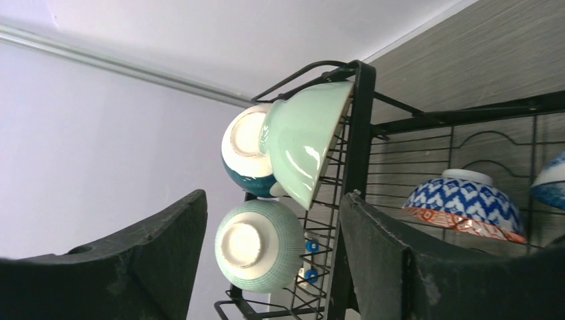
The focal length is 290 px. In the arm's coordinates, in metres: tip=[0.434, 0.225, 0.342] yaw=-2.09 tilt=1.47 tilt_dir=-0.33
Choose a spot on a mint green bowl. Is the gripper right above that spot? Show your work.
Mint green bowl: at (300, 129)
Where the gripper would land: (555, 251)
Error right in the picture ≈ -0.028 m
Error up in the picture ≈ 0.071 m
Picture right, in the arm's axes = (cos(yaw), sin(yaw)) = (cos(-2.09), sin(-2.09)) = (-0.496, -0.868)
Picture up, in the arm's axes = (-sin(yaw), cos(yaw)) = (0.868, -0.496)
Move = error right · picture right + error up · picture up = -0.028 · (-0.496, -0.868) + 0.071 · (0.868, -0.496) = (0.076, -0.011) m
New position = tip + move = (0.434, 0.225) + (0.076, -0.011) = (0.510, 0.214) m
Distance to move = √(0.076² + (-0.011)²) = 0.077 m
Lined up (within 0.02 m)? 0.077 ≥ 0.02, so no
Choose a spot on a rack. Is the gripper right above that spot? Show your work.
Rack: at (383, 163)
Where the gripper would land: (555, 251)
Error right in the picture ≈ -0.179 m
Error up in the picture ≈ 0.181 m
Picture right, in the arm's axes = (cos(yaw), sin(yaw)) = (cos(-2.09), sin(-2.09)) = (-0.496, -0.868)
Picture up, in the arm's axes = (-sin(yaw), cos(yaw)) = (0.868, -0.496)
Move = error right · picture right + error up · picture up = -0.179 · (-0.496, -0.868) + 0.181 · (0.868, -0.496) = (0.246, 0.066) m
New position = tip + move = (0.434, 0.225) + (0.246, 0.066) = (0.680, 0.291) m
Distance to move = √(0.246² + 0.066²) = 0.255 m
Lined up (within 0.02 m)? 0.255 ≥ 0.02, so no
